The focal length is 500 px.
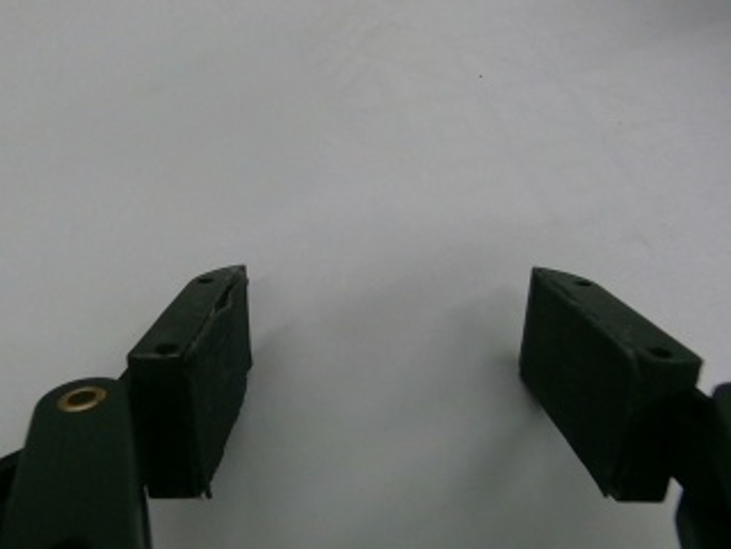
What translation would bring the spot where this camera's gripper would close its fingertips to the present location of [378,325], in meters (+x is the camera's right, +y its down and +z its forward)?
(-0.001, 0.004, 0.000)

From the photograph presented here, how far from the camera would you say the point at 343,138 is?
5.65 inches

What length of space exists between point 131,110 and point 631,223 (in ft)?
0.476

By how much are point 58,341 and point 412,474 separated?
0.275 feet

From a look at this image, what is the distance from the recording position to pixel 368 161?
139 mm

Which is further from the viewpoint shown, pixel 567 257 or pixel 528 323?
pixel 567 257

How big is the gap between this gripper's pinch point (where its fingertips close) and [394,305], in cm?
0.5

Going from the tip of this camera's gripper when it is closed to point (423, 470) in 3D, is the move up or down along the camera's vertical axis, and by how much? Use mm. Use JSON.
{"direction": "down", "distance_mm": 31}

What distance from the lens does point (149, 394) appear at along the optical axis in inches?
2.54

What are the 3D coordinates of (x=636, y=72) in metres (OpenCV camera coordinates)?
(0.086, -0.064, 0.162)

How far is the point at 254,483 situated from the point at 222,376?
0.031 metres

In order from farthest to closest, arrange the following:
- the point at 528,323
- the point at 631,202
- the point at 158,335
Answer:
1. the point at 631,202
2. the point at 528,323
3. the point at 158,335

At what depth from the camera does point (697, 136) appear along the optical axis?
148 mm

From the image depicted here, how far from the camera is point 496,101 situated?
15.3cm

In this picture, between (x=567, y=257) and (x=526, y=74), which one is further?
(x=526, y=74)

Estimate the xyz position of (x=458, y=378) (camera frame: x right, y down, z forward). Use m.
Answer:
(0.020, 0.023, 0.109)

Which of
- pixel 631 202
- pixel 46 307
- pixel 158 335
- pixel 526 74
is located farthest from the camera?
pixel 526 74

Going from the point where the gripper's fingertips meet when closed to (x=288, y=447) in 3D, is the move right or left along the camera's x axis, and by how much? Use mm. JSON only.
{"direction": "left", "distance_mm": 19}

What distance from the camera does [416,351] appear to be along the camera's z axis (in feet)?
0.366

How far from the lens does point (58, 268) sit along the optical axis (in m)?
0.119

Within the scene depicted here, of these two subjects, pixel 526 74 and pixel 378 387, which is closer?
pixel 378 387

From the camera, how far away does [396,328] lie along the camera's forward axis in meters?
0.114

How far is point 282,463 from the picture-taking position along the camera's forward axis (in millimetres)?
98

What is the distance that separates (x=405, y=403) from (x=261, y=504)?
3.5 cm

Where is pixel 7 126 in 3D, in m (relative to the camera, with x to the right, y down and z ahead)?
(-0.107, -0.044, 0.142)

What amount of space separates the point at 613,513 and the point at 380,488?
42 millimetres

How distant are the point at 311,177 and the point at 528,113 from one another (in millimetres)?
69
